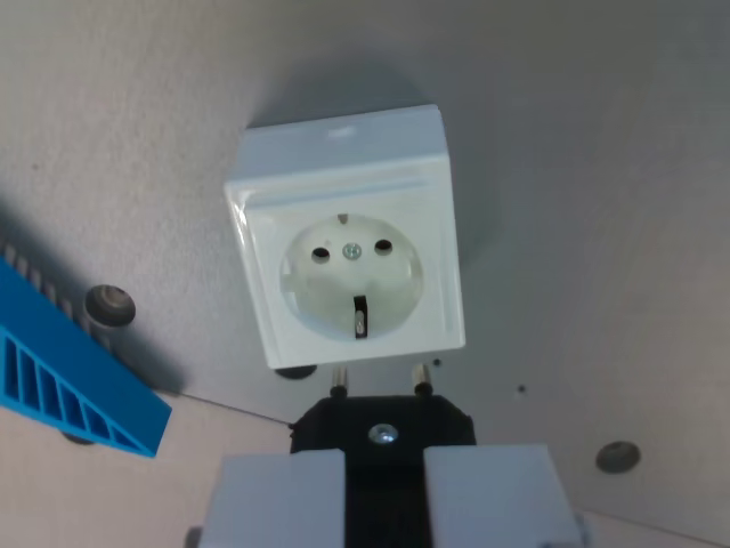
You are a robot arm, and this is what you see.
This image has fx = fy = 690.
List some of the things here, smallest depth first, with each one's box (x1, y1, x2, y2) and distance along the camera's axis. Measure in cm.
1. white power socket: [226, 106, 465, 369]; 20.2 cm
2. blue plastic part: [0, 260, 171, 457]; 23.0 cm

